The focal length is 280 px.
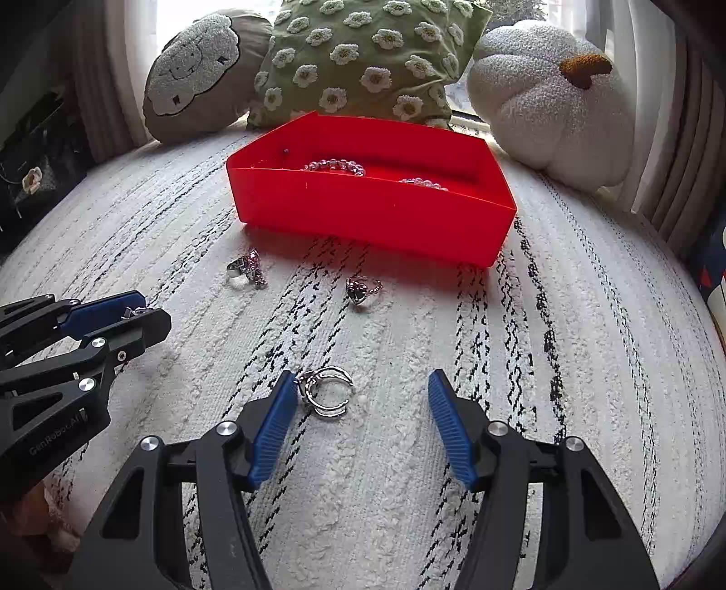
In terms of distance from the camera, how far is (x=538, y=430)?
0.359 ft

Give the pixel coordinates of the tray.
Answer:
(363, 213)

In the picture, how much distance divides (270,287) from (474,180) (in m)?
0.247

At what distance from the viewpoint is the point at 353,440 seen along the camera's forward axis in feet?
0.361

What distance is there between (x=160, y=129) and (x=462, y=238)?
0.636m

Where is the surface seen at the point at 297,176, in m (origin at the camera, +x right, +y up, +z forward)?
(-0.040, 0.080, 0.162)

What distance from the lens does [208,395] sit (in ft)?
0.389

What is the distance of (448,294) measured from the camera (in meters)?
0.168

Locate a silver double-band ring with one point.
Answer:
(328,391)

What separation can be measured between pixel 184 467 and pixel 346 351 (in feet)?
0.312

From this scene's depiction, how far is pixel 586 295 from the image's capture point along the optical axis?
17.4 centimetres

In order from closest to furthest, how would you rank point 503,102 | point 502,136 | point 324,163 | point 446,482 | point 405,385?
point 446,482
point 405,385
point 324,163
point 503,102
point 502,136

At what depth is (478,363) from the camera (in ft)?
0.448

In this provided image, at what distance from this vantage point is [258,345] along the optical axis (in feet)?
0.459

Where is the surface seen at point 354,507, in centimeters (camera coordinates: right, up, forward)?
(-0.3, -8.3, 9.0)

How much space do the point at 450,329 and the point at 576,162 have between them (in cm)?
37.2

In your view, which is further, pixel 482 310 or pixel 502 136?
pixel 502 136

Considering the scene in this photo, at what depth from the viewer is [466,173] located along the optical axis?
0.913 feet

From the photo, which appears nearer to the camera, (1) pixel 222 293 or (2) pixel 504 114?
(1) pixel 222 293
